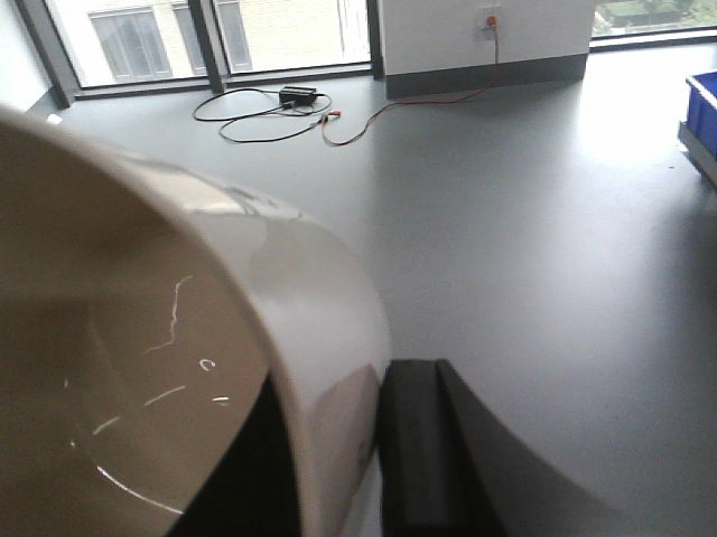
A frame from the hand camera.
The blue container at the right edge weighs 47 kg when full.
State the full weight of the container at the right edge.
The container at the right edge weighs 47 kg when full.

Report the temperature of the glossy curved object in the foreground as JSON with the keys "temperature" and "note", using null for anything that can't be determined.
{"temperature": null, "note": "The temperature can't be told from the photo."}

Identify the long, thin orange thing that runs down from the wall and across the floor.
It is an electrical cord plugged into a wall outlet.

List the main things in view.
In view are a glossy cream-white curved object, a dark gripper part, a grey floor, a small black box with a black cable, an orange cord, a wall outlet, windows and part of a blue container.

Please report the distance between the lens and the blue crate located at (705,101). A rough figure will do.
The camera is 5 ft from the blue crate located at (705,101).

